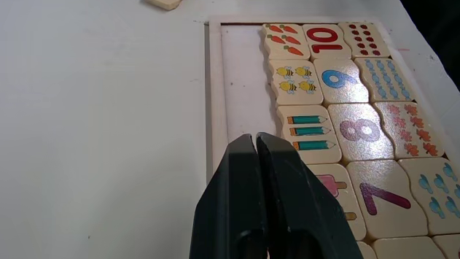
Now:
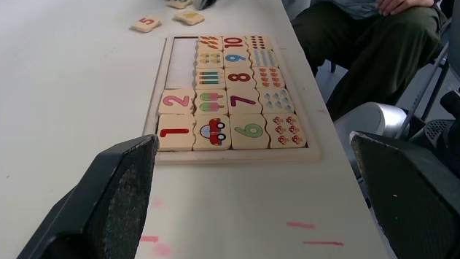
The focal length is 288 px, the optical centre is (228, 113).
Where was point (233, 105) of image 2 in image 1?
[372, 211]
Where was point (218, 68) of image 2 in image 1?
[317, 107]
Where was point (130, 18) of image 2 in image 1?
out of view
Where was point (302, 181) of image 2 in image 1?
out of view
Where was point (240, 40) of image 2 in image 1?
[333, 34]
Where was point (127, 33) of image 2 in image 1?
[139, 10]
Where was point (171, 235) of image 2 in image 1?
out of view
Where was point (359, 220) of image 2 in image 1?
out of view
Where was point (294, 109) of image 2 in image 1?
out of view
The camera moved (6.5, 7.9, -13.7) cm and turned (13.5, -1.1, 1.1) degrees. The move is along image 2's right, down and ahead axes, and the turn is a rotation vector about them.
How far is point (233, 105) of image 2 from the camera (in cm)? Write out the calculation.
In image 1: (372, 211)
Lens distortion: small
With the camera's turn undone = (372, 211) rotated by (-13.5, 1.1, -1.1) degrees = (400, 293)
Parallax in y = 293 - 105 = 188 px
Pixels from centre = 293 - 113 = 180 px
Depth = (focal length * move down - pixels from centre * move ahead) / parallax = (288 * 7.9 - 180 * (-13.7)) / 188 = (2275.2 - (-2466)) / 188 = 4741.2 / 188 = 25.2 cm
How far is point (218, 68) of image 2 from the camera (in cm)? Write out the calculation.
In image 1: (317, 107)
Lens distortion: small
With the camera's turn undone = (317, 107) rotated by (-13.5, 1.1, -1.1) degrees = (326, 174)
Parallax in x = 326 - 218 = 108 px
Pixels from centre = 326 - 228 = 98 px
Depth = (focal length * move right - pixels from centre * move ahead) / parallax = (288 * 6.5 - 98 * (-13.7)) / 108 = (1872 - (-1342.6)) / 108 = 3214.6 / 108 = 29.8 cm
